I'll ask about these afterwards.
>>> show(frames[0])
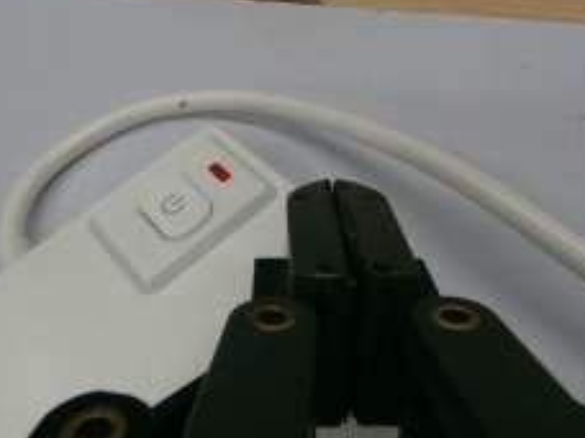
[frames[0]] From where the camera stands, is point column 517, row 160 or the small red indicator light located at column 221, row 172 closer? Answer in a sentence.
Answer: In the depth comparison of point column 517, row 160 and the small red indicator light located at column 221, row 172, the closer one is the small red indicator light located at column 221, row 172.
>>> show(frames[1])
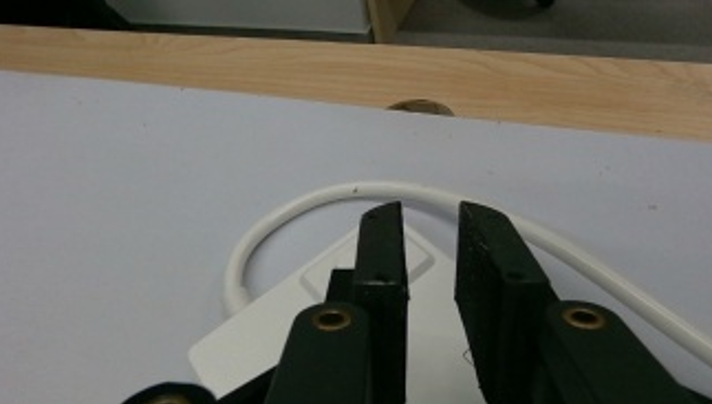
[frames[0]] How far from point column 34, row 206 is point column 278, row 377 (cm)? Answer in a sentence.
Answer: The Euclidean distance from point column 278, row 377 to point column 34, row 206 measures 13.6 centimetres.
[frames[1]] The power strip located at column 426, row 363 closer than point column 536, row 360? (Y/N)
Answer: N
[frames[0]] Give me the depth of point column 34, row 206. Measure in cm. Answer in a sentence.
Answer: The distance between the lens and point column 34, row 206 is 17.1 centimetres.
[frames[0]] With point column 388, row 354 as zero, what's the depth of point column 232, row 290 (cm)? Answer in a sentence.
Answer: The front-to-back separation from point column 388, row 354 back to point column 232, row 290 is 3.8 centimetres.
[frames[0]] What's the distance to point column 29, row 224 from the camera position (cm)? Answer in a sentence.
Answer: The z-distance from the camera to point column 29, row 224 is 16.7 centimetres.
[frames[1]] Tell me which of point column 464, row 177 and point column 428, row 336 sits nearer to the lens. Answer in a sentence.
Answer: Comparing how far point column 464, row 177 and point column 428, row 336 are from the camera, the nearer is point column 428, row 336.
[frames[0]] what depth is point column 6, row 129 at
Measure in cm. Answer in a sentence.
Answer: The photo places point column 6, row 129 at a depth of 19.5 centimetres.
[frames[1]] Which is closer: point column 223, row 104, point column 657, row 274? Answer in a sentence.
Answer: Of point column 223, row 104 and point column 657, row 274, the lower depth value goes to point column 657, row 274.
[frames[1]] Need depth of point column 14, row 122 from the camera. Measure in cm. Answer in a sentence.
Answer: The distance between the lens and point column 14, row 122 is 32.7 centimetres.
